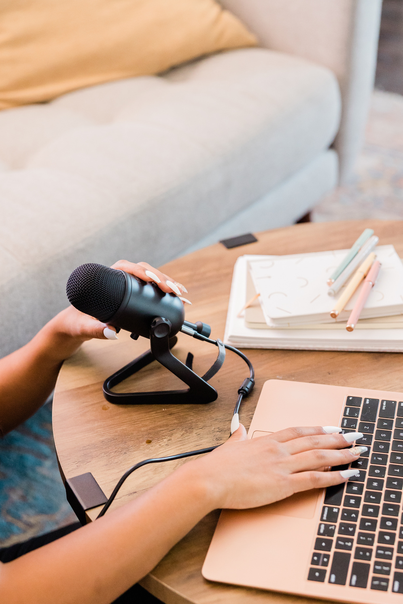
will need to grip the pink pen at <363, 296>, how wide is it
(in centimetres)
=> about 1.2 centimeters
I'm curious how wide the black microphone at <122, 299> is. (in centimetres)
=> about 6.5 centimeters
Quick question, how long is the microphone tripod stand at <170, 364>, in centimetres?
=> about 16.3 centimeters
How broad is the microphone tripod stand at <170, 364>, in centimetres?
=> about 10.8 centimeters
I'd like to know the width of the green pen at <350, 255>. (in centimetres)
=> about 0.9 centimeters
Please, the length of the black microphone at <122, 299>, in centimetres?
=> about 14.4 centimeters
